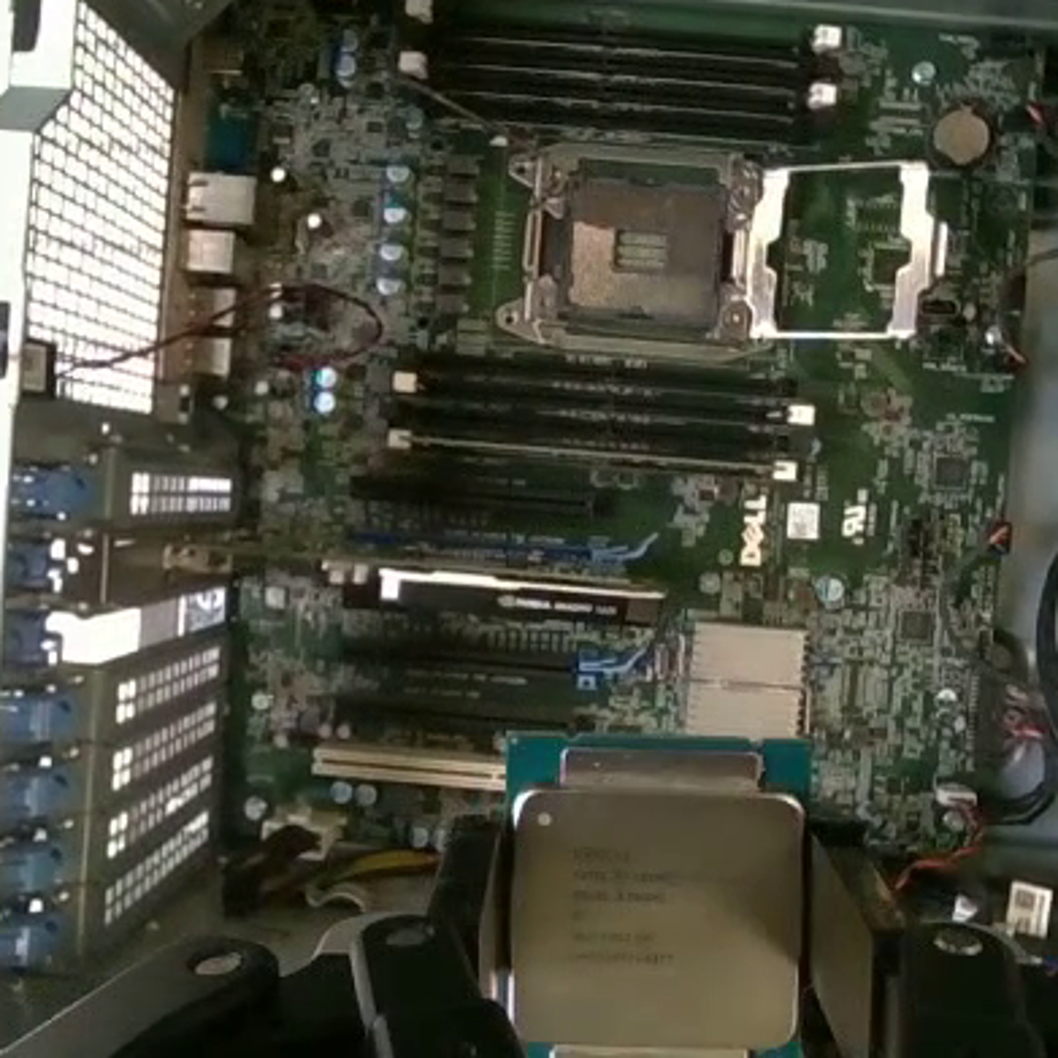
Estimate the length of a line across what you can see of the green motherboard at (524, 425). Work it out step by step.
True size ≈ 29.4 cm
Edge pixels: (224, 409), (1008, 451)
Apparent size = sqrt((1008 - 224)^2 + (451 - 409)^2) = 785 px
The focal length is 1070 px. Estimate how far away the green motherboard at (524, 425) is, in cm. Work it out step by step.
Distance = focal length * true size / apparent size = 1070 * 29.4 / 785 = 40.1 cm
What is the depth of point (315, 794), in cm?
40.5
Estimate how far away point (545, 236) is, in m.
0.396
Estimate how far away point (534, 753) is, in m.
0.161
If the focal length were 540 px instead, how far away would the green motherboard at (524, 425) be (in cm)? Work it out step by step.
Distance = focal length * true size / apparent size = 540 * 29.4 / 785 = 20.2 cm
